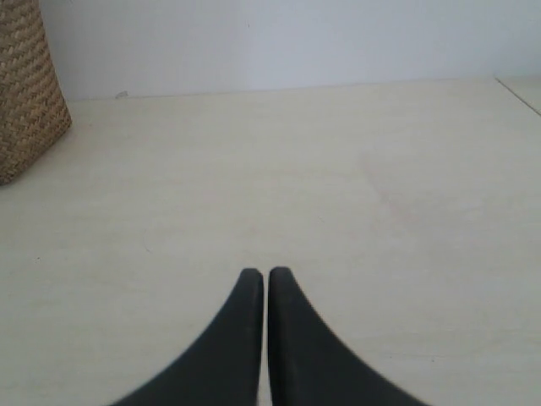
Please estimate the fingertips' distance from the basket @ (25, 93). Round it.
roughly 45 cm
